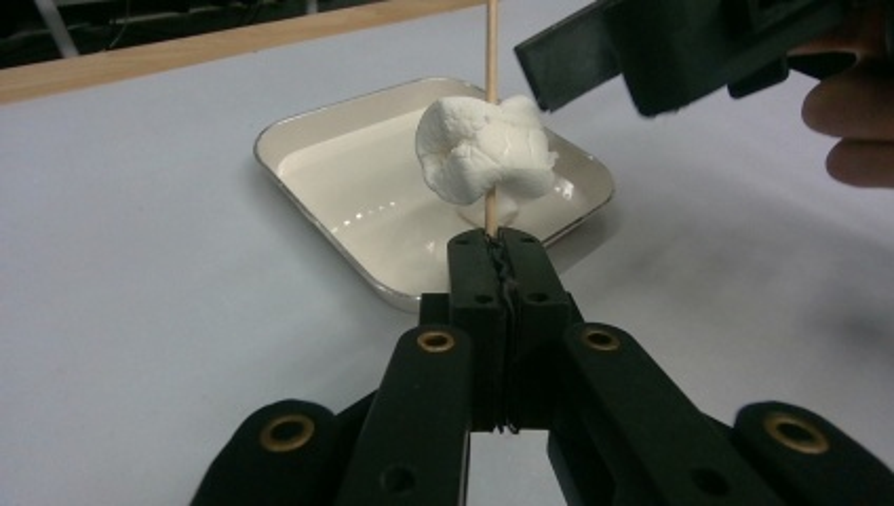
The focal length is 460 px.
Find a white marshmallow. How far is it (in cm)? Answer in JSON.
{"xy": [486, 148], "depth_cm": 14.2}
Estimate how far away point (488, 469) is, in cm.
15.3
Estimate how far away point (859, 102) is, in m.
0.14
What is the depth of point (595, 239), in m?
0.24
